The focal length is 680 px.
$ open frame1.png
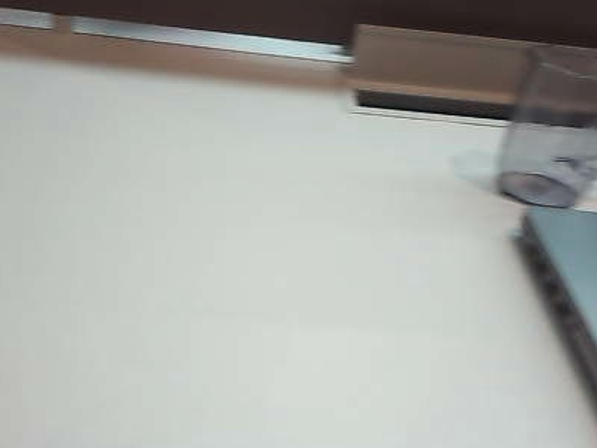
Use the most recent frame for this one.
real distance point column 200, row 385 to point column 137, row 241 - 13 centimeters
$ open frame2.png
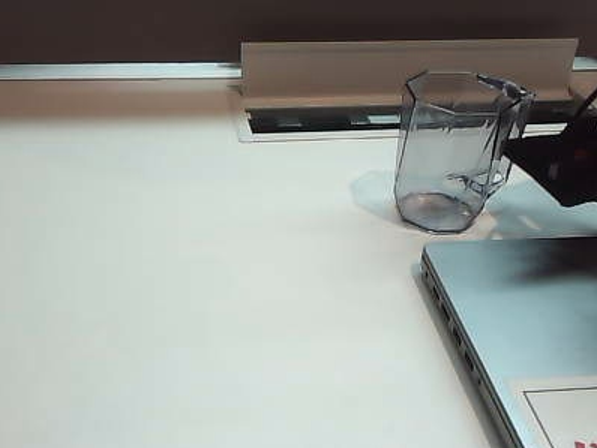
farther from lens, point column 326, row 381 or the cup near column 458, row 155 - the cup near column 458, row 155
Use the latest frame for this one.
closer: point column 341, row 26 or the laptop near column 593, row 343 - the laptop near column 593, row 343
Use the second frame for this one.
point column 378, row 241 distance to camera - 51 centimeters
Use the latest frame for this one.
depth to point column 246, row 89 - 71 centimeters
